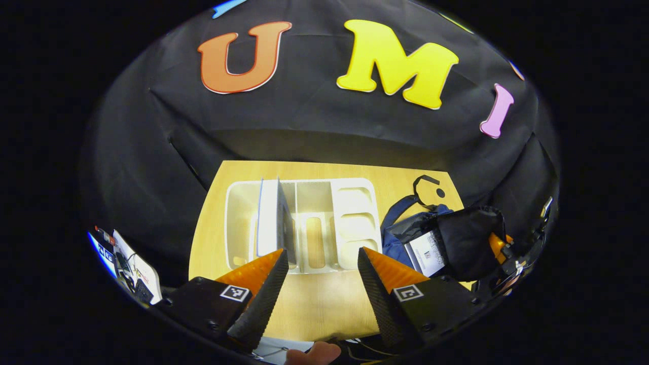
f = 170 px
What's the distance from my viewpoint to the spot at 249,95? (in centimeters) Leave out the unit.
35.6
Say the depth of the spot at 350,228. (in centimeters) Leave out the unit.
32.4
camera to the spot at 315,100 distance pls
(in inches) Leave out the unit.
15.3
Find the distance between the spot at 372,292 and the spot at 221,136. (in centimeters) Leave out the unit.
64.4
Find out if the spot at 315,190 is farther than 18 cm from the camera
yes
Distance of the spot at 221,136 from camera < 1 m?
yes
